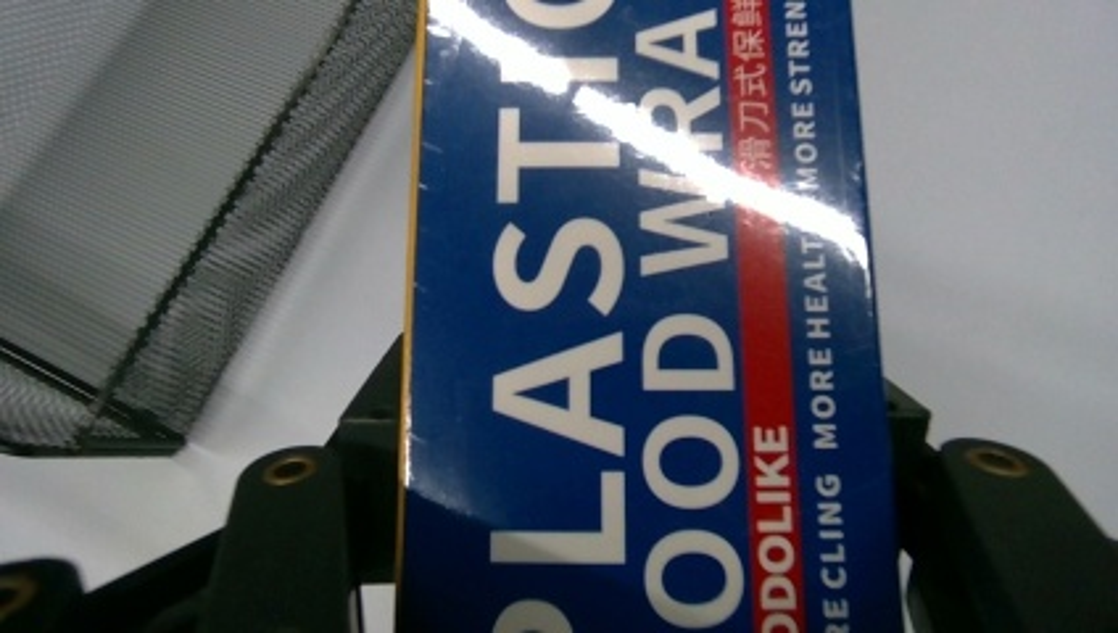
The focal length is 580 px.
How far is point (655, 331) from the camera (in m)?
0.069
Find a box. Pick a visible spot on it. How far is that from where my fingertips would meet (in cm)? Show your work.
Where the fingertips would meet: at (603, 349), depth ~ 11.2 cm
Box: at (634, 317), depth ~ 7.0 cm
Ahead = object depth - fingertip depth = 7.0 - 11.2 = -4.2 cm
Right of the fingertips ~ 0.0 cm
Down from the fingertips ~ -0.6 cm
Total distance = sqrt(ahead**2 + right**2 + down**2) = sqrt((-4.2)**2 + 0.0**2 + (-0.6)**2) = 4.2 cm
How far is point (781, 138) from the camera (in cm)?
7.2
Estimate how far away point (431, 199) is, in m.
0.074
